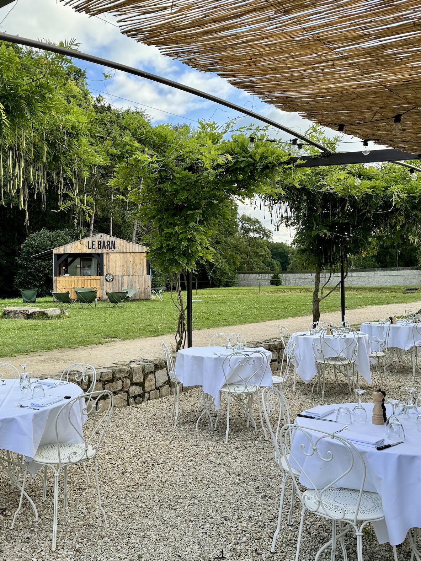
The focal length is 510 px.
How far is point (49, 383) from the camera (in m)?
4.055
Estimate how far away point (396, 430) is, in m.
2.801
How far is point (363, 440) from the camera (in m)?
2.711
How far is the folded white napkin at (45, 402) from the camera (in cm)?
345.9
